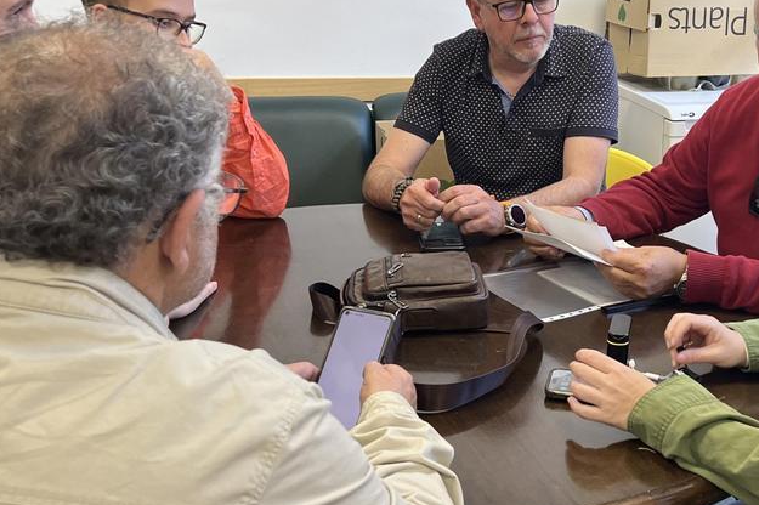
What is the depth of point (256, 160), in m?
2.23
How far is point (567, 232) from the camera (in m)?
1.86
